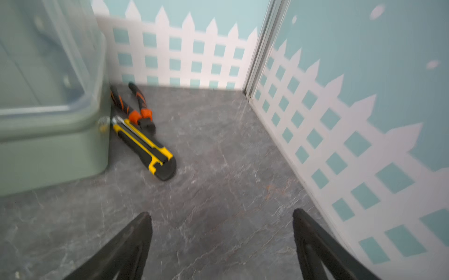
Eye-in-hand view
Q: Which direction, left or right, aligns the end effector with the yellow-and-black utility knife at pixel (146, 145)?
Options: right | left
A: left
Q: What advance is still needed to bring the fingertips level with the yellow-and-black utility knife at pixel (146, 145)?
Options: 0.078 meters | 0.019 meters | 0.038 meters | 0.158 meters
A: 0.158 meters
